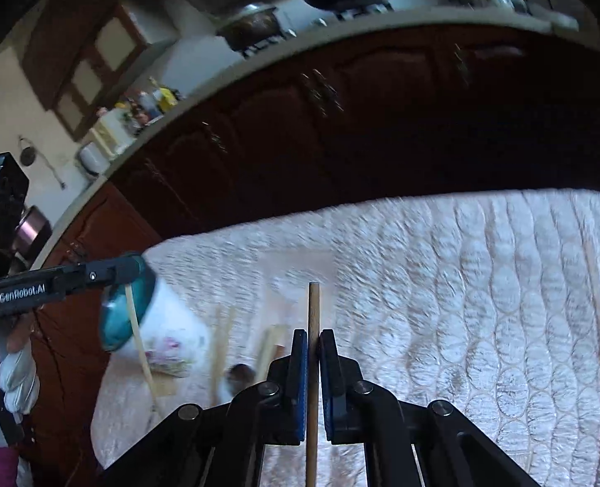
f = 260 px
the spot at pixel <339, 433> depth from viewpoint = 5.9 centimeters
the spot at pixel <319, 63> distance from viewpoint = 58.3 centimeters
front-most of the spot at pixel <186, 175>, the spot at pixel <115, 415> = the spot at pixel <115, 415>
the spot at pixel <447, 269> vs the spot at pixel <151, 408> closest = the spot at pixel <447, 269>
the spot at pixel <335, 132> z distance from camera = 74.5 centimeters
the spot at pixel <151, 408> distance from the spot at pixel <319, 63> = 84.1 centimeters
